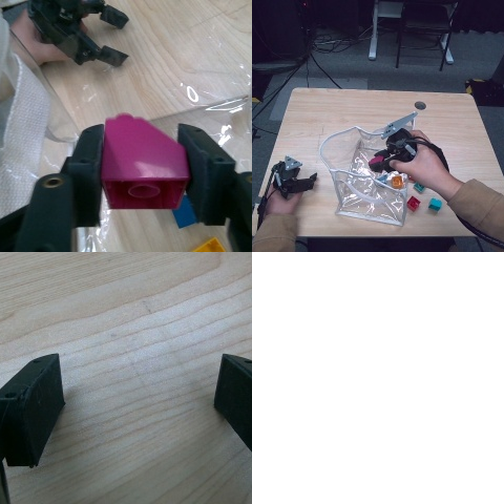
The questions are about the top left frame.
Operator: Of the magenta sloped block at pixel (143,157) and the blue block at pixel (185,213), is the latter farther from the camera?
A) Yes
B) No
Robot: A
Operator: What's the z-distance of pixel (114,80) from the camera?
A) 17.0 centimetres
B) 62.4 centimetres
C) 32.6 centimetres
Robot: C
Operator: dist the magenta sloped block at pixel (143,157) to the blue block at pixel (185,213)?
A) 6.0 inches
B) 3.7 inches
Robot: A
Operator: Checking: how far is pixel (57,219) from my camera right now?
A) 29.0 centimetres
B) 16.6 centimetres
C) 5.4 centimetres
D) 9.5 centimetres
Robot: C
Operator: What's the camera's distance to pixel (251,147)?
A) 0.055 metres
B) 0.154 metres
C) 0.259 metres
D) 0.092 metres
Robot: C
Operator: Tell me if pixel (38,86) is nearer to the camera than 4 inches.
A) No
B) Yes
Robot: A
